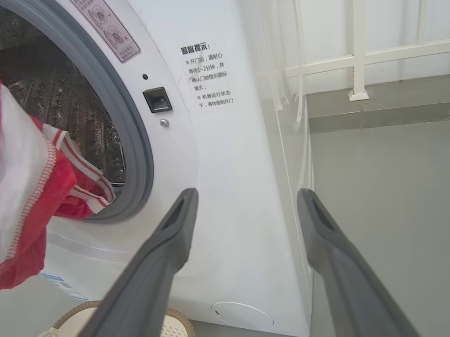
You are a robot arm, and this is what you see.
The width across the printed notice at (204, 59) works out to 3.2cm.
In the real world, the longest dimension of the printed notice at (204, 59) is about 4.6cm.
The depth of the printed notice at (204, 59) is 16.9cm.
